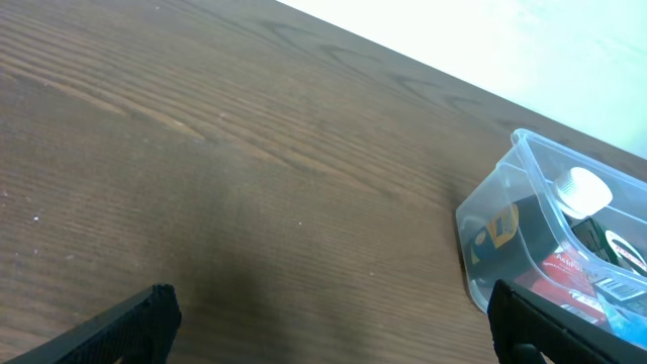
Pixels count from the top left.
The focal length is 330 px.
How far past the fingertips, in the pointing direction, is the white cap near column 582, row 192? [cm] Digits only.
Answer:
11.5
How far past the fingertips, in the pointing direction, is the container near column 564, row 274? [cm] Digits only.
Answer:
8.9
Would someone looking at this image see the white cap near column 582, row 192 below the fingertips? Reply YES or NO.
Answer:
NO
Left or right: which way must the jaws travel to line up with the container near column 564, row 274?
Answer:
right
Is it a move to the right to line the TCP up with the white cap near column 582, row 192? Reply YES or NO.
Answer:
YES
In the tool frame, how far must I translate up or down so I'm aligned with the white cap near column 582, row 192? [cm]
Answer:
2.6 down
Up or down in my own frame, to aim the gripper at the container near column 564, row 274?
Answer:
down
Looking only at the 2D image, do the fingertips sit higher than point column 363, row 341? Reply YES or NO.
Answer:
YES
